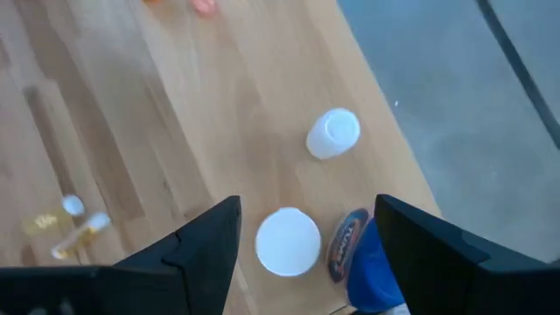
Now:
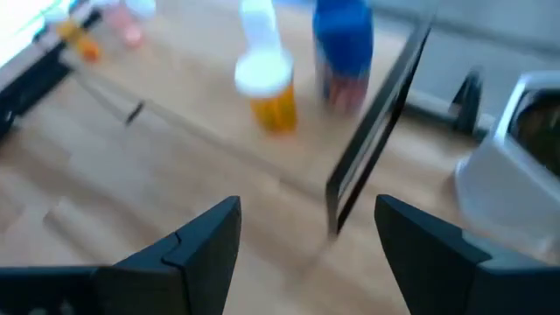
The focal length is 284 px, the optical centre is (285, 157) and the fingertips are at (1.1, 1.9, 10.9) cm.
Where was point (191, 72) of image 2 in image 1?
[238, 96]
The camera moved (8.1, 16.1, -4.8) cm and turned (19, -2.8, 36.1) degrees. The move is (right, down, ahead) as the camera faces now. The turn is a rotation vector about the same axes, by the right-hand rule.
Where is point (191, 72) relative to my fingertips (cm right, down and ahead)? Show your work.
Same point in image 1: (238, 96)
Lens distortion: small
Without the rotation = (238, 96) rotated by (-19, 2.8, -36.1) degrees = (254, 220)
Shift in y = 220 - 72 = 148 px
Pixels from centre = 220 - 157 = 63 px
Depth = (focal length * move down - pixels from centre * move ahead) / shift = (284 * 16.1 - 63 * (-4.8)) / 148 = (4572.4 - (-302.4)) / 148 = 4874.8 / 148 = 32.9 cm
Right of the camera ≈ -11.1 cm
Down from the camera ≈ -10.0 cm
Offset = (right, down, depth) - fingertips = (-11.1, -10.0, 32.9) - (1.1, 1.9, 10.9) = (-12.2, -11.9, 22.0) cm
Is that point where the fingertips would close? no
